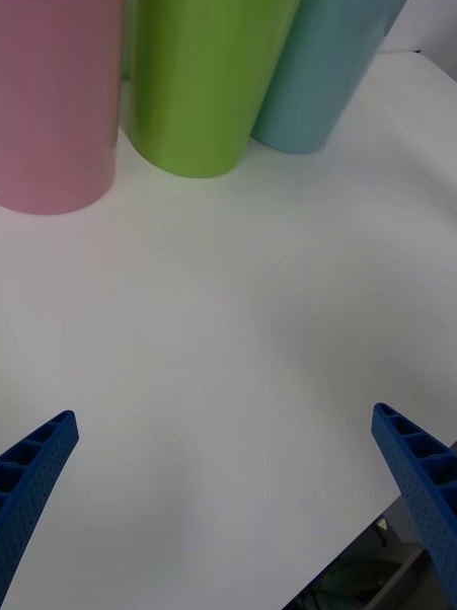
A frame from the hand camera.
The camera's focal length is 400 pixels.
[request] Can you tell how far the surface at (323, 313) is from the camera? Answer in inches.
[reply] 16.8 inches
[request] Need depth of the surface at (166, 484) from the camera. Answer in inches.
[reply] 12.0 inches
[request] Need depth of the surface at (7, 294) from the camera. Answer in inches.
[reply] 13.2 inches
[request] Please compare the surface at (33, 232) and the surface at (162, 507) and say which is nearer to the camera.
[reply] The surface at (162, 507)
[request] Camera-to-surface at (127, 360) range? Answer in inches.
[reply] 13.4 inches
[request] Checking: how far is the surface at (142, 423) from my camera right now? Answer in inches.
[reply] 12.5 inches
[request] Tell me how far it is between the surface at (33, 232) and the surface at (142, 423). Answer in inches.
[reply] 8.1 inches
